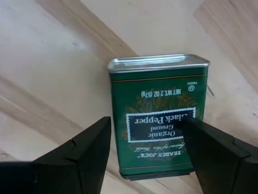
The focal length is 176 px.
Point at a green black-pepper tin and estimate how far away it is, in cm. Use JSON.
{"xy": [159, 108], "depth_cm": 10.3}
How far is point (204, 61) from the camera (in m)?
0.101
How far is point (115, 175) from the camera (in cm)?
16.1
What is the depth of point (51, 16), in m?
0.109
